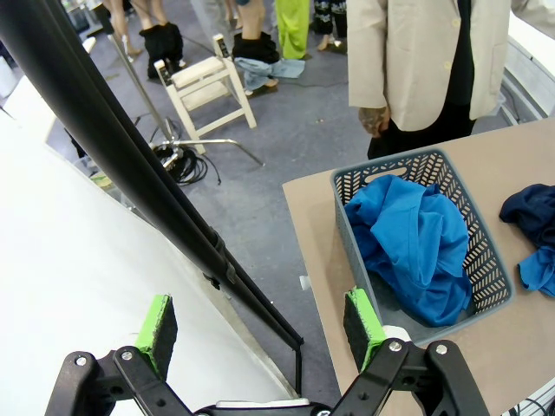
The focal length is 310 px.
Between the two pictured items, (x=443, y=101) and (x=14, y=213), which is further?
(x=443, y=101)

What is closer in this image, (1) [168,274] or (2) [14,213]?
(2) [14,213]

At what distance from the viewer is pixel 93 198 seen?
1003 mm

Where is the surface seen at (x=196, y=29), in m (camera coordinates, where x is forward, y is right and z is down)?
(2.799, -0.784, -1.908)

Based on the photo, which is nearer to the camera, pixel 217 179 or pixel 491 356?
pixel 491 356

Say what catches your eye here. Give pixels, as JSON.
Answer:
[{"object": "black pole", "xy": [130, 165]}]

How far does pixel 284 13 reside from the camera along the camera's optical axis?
1918 mm

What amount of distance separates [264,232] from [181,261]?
0.436 meters

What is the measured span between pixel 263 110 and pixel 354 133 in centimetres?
63.0

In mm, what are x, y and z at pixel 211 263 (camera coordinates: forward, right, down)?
(300, -60, 48)

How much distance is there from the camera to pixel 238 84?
1770 millimetres

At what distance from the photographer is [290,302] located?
140.4 centimetres

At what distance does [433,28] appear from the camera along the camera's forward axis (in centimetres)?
49.6

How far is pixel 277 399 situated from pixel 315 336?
374 mm

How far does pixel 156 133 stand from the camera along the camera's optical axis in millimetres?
2105

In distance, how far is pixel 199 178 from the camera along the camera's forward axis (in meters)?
1.820

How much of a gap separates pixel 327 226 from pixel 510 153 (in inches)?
20.30

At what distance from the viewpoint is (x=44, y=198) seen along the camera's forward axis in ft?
2.108
